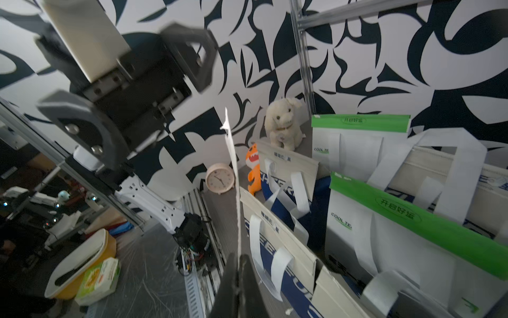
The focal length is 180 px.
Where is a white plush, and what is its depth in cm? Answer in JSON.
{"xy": [284, 134], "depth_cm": 74.3}
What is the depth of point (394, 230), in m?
0.242
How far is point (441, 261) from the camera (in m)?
0.201
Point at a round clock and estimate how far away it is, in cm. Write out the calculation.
Location: (219, 179)
Opposite edges: (205, 178), (234, 178)
Size in the image = 234 - 205 = 29 px
Real size ≈ 12.4 cm
Depth = focal length × real size / size in the image = 180 × 12.4 / 29 = 77.0 cm
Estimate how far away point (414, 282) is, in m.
0.232
